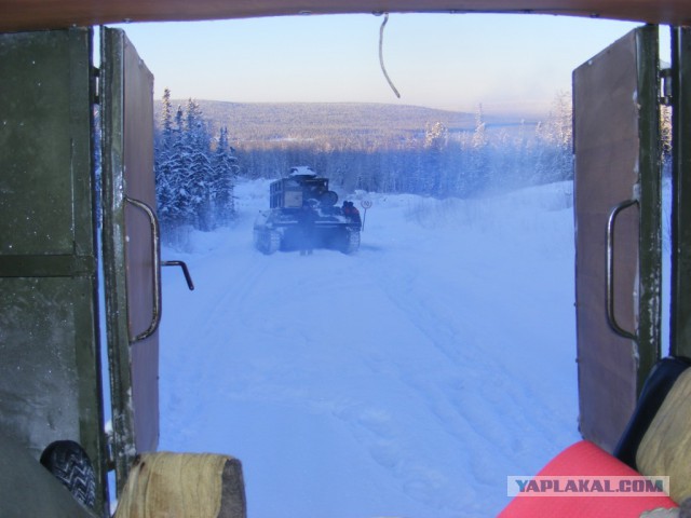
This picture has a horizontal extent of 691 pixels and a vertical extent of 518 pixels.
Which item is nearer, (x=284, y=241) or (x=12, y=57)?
(x=12, y=57)

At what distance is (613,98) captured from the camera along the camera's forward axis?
3225 millimetres

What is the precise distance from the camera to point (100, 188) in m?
2.82

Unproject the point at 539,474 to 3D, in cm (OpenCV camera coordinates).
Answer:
(65, 72, 235)

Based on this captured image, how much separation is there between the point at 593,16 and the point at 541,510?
193 centimetres

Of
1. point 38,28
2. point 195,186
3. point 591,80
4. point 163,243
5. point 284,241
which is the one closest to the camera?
point 38,28

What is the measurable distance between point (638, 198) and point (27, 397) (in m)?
2.68

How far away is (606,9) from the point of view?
2715mm

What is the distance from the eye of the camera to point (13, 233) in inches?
113

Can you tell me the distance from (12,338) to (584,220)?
2848mm

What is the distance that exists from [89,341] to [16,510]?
3.97ft

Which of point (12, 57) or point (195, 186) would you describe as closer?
point (12, 57)

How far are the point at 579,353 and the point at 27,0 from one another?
3.17 metres

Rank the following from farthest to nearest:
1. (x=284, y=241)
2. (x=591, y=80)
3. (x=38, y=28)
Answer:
1. (x=284, y=241)
2. (x=591, y=80)
3. (x=38, y=28)

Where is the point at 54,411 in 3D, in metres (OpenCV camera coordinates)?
(-1.20, 0.63, 2.91)

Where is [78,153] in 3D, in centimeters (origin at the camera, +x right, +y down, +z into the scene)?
(-106, -42, 280)

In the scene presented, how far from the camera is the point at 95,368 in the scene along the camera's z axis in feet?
9.53

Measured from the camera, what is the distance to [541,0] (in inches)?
102

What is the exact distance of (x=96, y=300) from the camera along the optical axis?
2.89 meters

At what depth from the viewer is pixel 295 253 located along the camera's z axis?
19094 millimetres

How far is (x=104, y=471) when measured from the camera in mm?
2916

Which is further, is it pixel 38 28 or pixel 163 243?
pixel 163 243

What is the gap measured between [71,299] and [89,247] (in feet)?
0.73
